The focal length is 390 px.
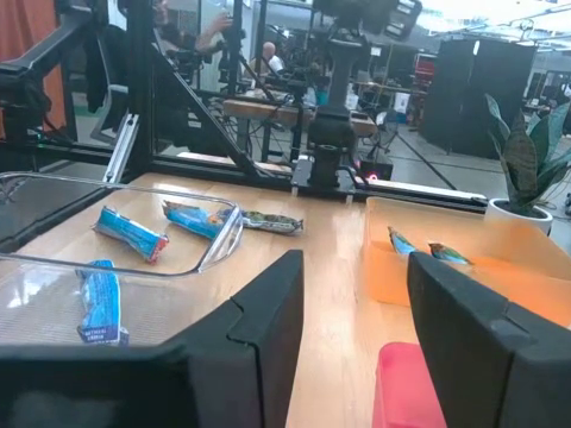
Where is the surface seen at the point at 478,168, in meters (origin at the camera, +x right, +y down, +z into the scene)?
(1.981, -0.470, 3.787)

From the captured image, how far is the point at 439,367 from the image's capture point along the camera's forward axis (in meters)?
0.08

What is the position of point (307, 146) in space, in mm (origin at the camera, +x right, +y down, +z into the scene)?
(45, -132, 758)

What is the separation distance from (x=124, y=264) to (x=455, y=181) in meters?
3.23

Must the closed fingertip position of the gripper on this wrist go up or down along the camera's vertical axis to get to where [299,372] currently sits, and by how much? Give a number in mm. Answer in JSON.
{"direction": "down", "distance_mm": 116}

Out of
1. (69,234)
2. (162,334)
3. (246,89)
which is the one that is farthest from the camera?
(246,89)

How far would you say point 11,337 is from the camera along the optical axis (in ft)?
1.10

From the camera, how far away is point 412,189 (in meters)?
0.80

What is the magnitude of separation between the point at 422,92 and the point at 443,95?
9.17 inches

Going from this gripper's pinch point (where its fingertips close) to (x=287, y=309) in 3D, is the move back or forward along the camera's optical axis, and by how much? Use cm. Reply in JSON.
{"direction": "back", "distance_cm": 2.8}

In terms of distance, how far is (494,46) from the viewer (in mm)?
3801

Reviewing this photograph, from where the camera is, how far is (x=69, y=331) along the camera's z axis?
347mm

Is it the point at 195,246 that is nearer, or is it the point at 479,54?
the point at 195,246

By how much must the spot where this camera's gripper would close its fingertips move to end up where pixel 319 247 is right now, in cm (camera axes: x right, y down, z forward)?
(3.0, 3.0, 44.7)

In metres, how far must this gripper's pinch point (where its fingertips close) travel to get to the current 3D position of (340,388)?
0.24

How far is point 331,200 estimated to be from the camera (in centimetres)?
75.1

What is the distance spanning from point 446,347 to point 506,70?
4.63m

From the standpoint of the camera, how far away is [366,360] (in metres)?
0.35

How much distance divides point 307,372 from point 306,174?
1.588 ft

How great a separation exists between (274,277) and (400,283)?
362mm

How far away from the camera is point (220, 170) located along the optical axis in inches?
30.77

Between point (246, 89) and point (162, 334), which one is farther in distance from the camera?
point (246, 89)

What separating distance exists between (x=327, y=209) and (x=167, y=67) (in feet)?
1.28

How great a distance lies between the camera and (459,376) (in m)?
0.07

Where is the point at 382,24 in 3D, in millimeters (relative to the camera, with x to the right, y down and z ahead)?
(131, -255, 507)

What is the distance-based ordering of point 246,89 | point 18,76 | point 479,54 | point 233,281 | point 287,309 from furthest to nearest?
point 479,54
point 246,89
point 18,76
point 233,281
point 287,309

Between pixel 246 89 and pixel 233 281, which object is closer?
pixel 233 281
